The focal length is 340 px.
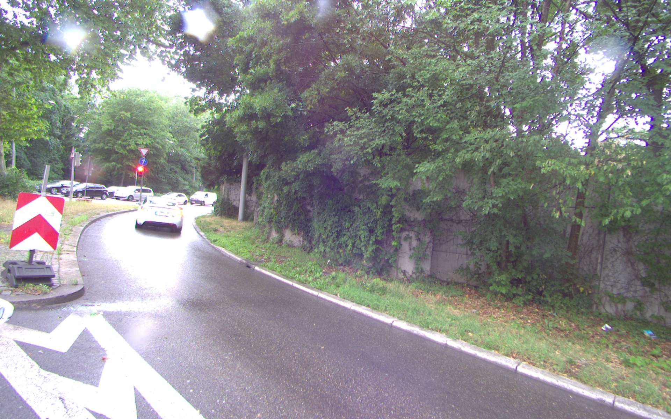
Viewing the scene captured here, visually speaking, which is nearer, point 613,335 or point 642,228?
point 613,335

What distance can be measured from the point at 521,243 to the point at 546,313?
59.0 inches

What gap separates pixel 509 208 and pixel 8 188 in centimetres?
2257

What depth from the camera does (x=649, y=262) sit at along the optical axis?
278 inches

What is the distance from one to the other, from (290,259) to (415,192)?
406 centimetres

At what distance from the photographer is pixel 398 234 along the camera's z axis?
7862 mm

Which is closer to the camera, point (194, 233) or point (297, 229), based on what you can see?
point (297, 229)

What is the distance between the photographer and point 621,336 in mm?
5905

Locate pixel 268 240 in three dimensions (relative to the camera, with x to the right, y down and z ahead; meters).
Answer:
(-2.89, 0.86, 14.60)

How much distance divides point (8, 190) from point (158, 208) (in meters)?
9.06

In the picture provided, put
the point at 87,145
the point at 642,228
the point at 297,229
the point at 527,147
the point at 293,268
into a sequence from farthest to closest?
1. the point at 87,145
2. the point at 297,229
3. the point at 293,268
4. the point at 642,228
5. the point at 527,147

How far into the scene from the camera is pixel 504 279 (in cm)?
738

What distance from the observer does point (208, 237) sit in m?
15.1

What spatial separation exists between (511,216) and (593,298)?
9.35ft

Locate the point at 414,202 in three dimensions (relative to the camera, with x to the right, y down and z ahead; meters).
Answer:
(1.94, -0.39, 8.63)

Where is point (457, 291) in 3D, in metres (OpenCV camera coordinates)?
(2.90, 1.69, 8.29)

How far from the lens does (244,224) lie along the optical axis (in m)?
20.9

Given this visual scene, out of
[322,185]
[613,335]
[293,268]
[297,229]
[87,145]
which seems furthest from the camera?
[87,145]

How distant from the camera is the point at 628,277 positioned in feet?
23.8

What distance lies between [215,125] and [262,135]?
14347mm

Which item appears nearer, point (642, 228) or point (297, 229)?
point (642, 228)

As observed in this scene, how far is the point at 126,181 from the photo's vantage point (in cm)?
5724

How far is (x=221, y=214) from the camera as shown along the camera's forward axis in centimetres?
2483
